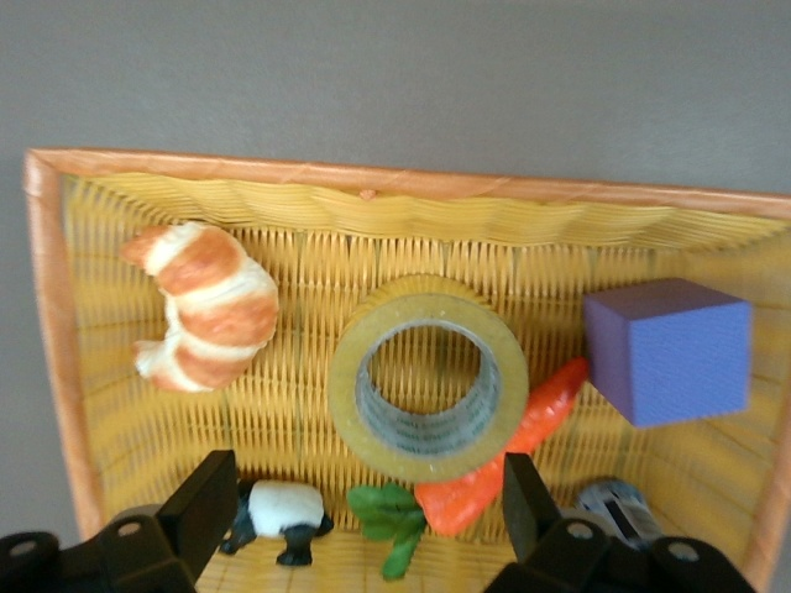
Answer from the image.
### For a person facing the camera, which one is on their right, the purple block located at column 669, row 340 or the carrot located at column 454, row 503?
the carrot

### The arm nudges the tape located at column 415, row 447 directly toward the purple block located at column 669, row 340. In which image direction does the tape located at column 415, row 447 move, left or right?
right

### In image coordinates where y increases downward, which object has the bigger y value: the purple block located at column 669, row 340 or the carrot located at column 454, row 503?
the carrot

